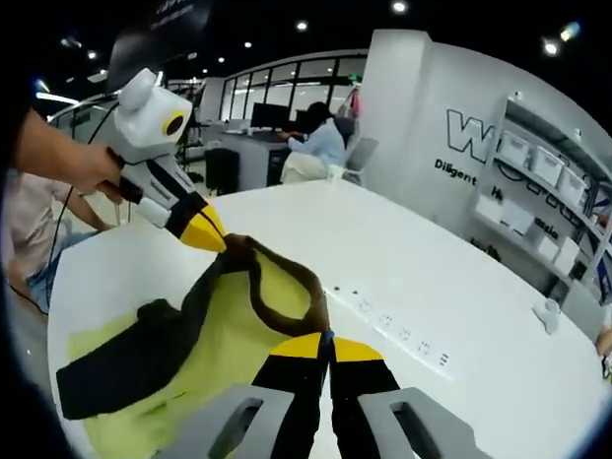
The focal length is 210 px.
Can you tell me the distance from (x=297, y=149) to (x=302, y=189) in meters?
1.297

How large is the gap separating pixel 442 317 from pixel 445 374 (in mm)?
128

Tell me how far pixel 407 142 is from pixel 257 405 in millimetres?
2554

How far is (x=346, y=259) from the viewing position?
1.417 ft

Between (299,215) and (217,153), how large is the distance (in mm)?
2236

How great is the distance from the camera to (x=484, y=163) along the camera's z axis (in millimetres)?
1519

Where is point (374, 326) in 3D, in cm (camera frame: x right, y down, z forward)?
(10.5, 15.1, 28.7)

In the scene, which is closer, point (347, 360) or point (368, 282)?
point (347, 360)

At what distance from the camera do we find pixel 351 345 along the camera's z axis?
89 millimetres

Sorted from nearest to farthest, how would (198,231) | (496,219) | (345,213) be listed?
(198,231), (345,213), (496,219)

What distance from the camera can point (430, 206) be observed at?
210.7 cm

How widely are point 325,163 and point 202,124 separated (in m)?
2.231

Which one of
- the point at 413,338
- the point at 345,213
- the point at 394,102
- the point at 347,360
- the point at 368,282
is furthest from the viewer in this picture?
the point at 394,102

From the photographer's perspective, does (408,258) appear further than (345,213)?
No

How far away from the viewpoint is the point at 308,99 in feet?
11.571

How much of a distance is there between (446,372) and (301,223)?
0.468m

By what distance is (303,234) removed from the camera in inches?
19.38

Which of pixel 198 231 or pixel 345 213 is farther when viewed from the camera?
pixel 345 213

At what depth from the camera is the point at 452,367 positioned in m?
0.212

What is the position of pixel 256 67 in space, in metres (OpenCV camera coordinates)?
(-1.367, -4.266, 4.141)

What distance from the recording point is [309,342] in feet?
0.301

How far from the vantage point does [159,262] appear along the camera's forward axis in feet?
1.084

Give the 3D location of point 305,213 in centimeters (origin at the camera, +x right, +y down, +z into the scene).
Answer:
(-0.3, -4.7, 59.8)
